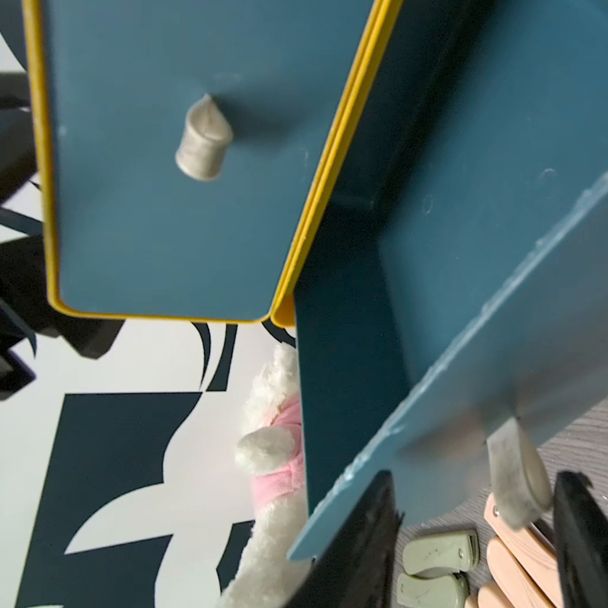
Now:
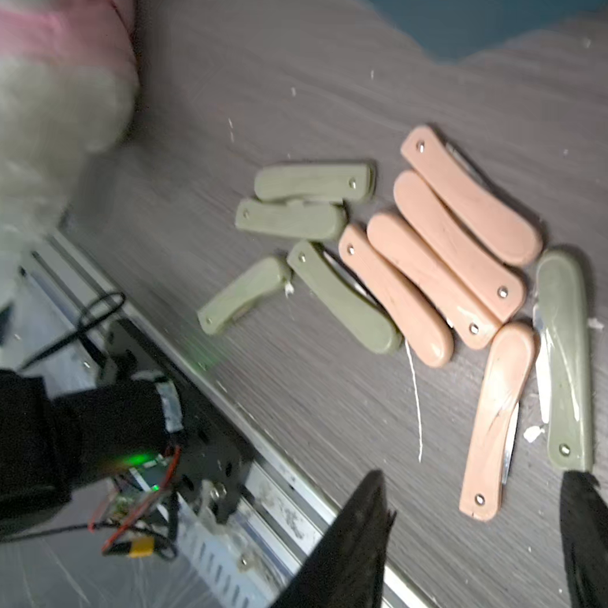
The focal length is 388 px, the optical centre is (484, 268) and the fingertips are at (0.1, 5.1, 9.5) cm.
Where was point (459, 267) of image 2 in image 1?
out of view
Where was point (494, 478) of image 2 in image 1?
out of view
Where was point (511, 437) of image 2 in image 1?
out of view
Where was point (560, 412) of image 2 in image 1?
out of view
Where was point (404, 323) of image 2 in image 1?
out of view
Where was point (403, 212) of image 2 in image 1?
[496, 582]
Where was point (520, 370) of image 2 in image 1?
out of view
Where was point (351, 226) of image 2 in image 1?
[470, 596]
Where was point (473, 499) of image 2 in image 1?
out of view
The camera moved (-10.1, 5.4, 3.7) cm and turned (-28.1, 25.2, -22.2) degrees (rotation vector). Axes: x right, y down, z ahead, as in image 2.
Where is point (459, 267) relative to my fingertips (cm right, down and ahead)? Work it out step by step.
Same point in image 1: out of view, so can't triangulate
Depth by eye ≈ 20.8 cm
Right of the camera = (x − centre x) × depth / focal length = (459 − 484) × 20.8 / 388 = -1.3 cm
Down from the camera = (y − centre y) × depth / focal length = (267 − 268) × 20.8 / 388 = -0.1 cm
Offset = (right, down, depth) − fingertips = (-1.3, -0.1, 20.8) − (0.1, 5.1, 9.5) = (-1.4, -5.2, 11.3) cm
Between the fingers? no
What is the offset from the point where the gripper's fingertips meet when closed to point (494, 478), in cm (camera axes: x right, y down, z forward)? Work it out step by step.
Same point in image 1: out of view, so can't triangulate
Depth by eye ≈ 20.0 cm
Right of the camera ≈ 0.5 cm
Down from the camera ≈ 10.1 cm
Offset = (right, down, depth) − fingertips = (0.5, 10.1, 20.0) − (0.1, 5.1, 9.5) = (0.4, 5.0, 10.5) cm
Between the fingers? no
